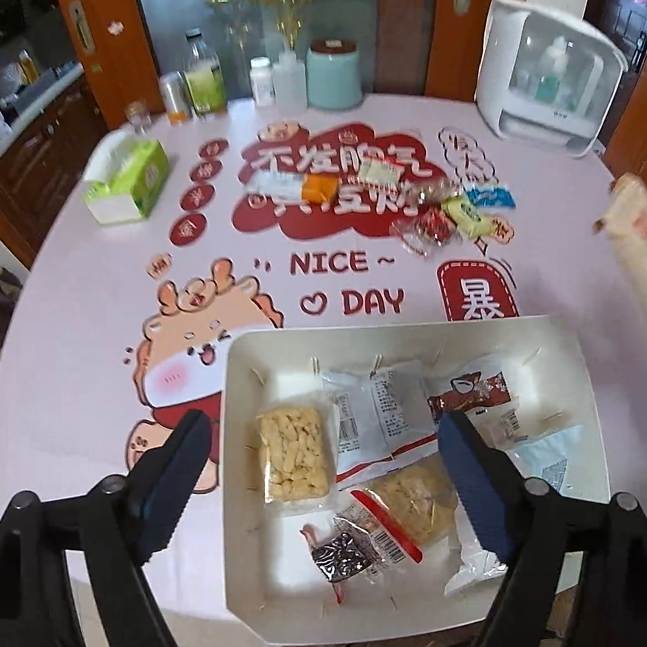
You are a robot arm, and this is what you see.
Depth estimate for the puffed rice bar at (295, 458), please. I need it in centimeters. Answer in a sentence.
The puffed rice bar at (295, 458) lies at roughly 28.0 centimeters from the camera.
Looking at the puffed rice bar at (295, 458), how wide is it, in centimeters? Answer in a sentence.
Side to side, the width of the puffed rice bar at (295, 458) is about 5.9 centimeters.
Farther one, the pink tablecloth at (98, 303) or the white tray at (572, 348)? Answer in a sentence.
Of the pink tablecloth at (98, 303) and the white tray at (572, 348), the one farther from the camera is the pink tablecloth.
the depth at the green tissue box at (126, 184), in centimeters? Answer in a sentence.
The green tissue box at (126, 184) is at a depth of 41.5 centimeters.
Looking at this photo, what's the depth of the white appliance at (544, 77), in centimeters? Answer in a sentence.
Seen from the camera, the white appliance at (544, 77) lies at a depth of 41.5 centimeters.
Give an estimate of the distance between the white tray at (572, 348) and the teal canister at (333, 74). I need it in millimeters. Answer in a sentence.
Taking depth into account, the white tray at (572, 348) and the teal canister at (333, 74) are 582 millimeters apart.
